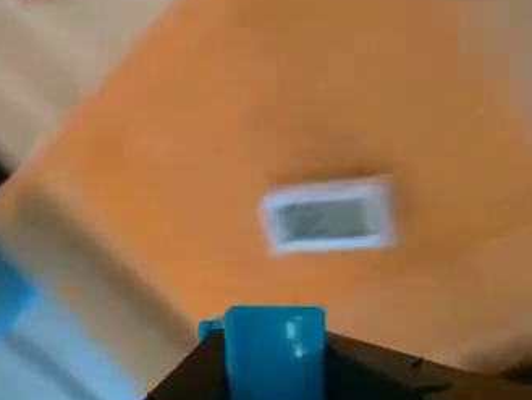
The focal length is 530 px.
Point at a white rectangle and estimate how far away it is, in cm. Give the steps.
Location: (330, 216)
Endpoints: (264, 222), (391, 212)
Size in pixels = √((391 - 264)² + (222 - 212)²) = 127 px
Physical size ≈ 6.7 cm
Depth = focal length × physical size / size in pixels = 530 × 6.7 / 127 = 28.0 cm
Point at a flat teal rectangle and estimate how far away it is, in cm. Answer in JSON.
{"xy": [272, 387], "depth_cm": 8.6}
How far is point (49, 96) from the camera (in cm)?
31.6
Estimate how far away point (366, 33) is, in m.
0.23
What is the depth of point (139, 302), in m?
0.39
